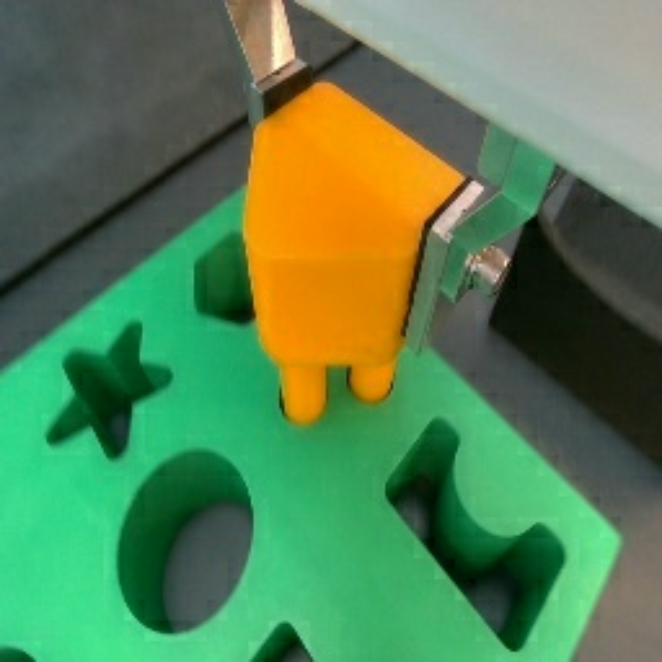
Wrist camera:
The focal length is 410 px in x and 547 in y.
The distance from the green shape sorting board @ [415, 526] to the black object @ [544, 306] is 12.0cm.
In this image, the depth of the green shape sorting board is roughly 20.4cm.
